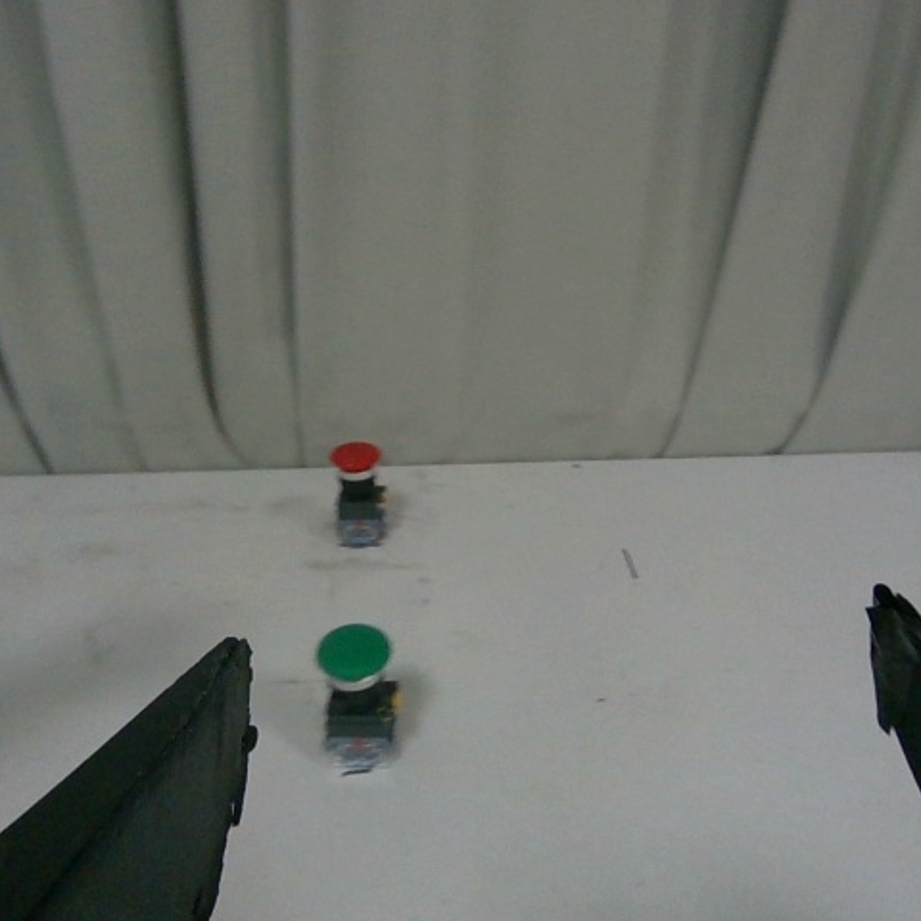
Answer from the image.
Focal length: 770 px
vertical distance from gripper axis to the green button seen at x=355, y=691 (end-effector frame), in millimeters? down: 218
